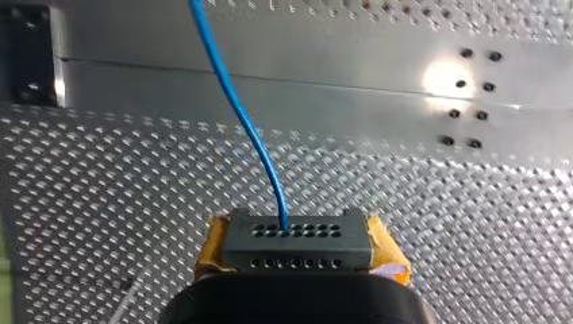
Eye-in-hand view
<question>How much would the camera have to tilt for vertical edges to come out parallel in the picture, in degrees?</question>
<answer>around 74°</answer>
